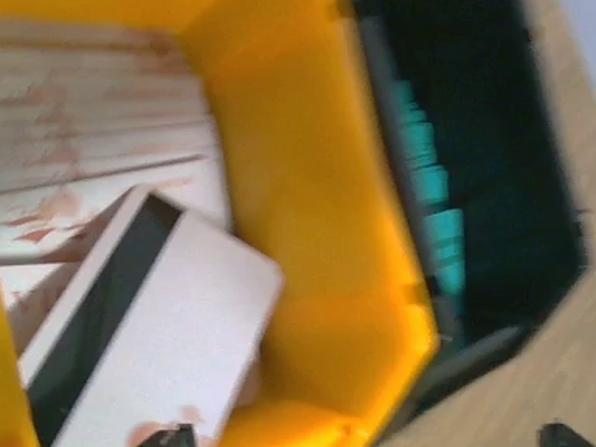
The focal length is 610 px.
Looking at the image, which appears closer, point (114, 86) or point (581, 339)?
point (114, 86)

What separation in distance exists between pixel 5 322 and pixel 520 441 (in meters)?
0.30

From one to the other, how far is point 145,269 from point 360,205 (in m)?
0.07

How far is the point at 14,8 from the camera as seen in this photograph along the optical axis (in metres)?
0.19

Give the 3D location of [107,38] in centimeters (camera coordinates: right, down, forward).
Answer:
(-6.2, -6.1, 20.8)

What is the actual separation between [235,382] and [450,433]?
0.16 meters

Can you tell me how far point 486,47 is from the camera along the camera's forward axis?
272 millimetres

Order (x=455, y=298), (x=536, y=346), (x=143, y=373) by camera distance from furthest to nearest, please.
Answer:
1. (x=536, y=346)
2. (x=455, y=298)
3. (x=143, y=373)

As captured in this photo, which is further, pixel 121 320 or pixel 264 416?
pixel 264 416

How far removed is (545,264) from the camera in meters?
0.27

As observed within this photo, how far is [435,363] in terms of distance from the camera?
0.19 m

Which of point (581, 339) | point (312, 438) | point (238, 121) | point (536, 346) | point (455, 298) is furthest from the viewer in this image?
point (581, 339)

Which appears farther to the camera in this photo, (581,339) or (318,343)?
(581,339)

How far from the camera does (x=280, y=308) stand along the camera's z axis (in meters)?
0.21

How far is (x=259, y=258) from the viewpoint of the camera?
0.21 metres

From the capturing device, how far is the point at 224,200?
221 mm

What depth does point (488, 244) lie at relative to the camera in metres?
0.29

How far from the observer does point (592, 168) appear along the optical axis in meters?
0.45

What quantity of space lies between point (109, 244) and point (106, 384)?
0.04 meters

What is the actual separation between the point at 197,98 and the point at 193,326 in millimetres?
85

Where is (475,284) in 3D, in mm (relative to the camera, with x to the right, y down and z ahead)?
(89, 31, 296)

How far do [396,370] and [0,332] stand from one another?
112mm

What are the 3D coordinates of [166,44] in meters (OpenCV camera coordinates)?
(-0.046, -0.063, 0.222)
